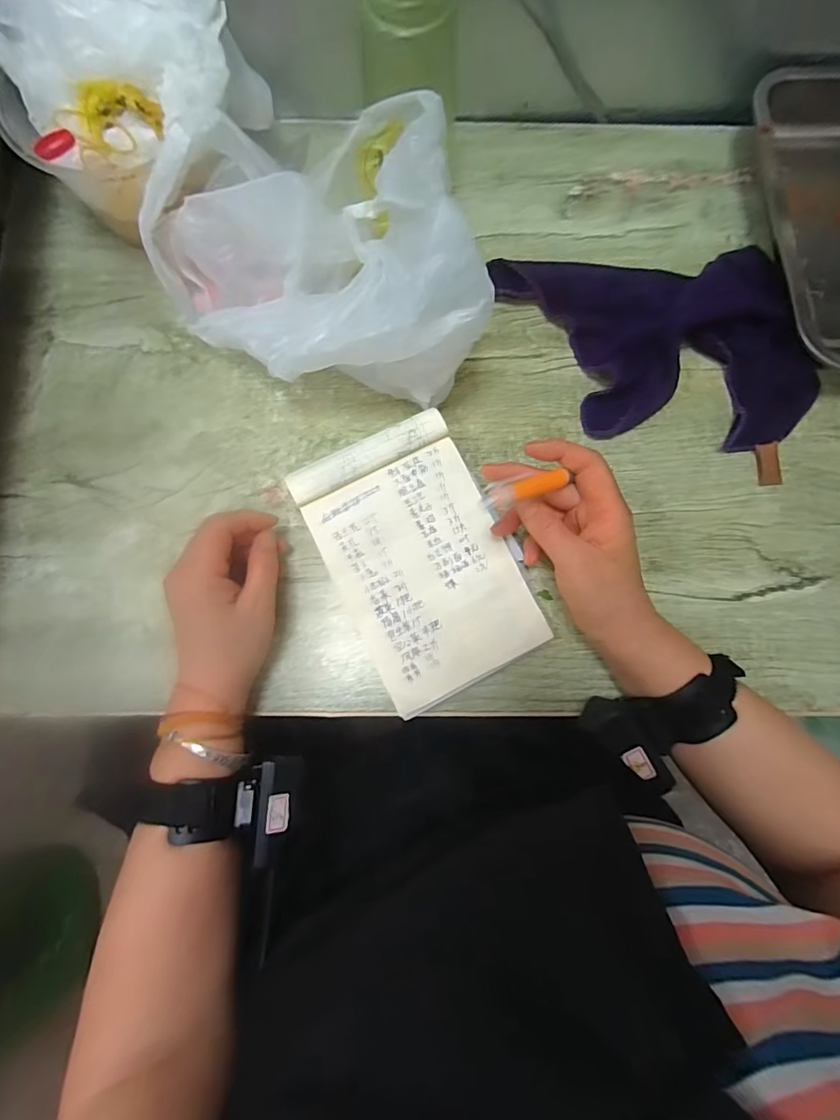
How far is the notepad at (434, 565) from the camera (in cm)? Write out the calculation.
Endpoints: (355, 442), (476, 683)
Actual size ≈ 20.4 cm
Size in the image = √((476 − 355)² + (683 − 442)²) = 270 px
Focal length ≈ 490 px
Depth = focal length × actual size / size in the image = 490 × 20.4 / 270 = 37.0 cm
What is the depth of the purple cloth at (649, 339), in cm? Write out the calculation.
Endpoints: (497, 299), (786, 282)
Actual size ≈ 24.0 cm
Size in the image = √((786 − 497)² + (299 − 282)²) = 289 px
Depth = focal length × actual size / size in the image = 490 × 24.0 / 289 = 40.7 cm
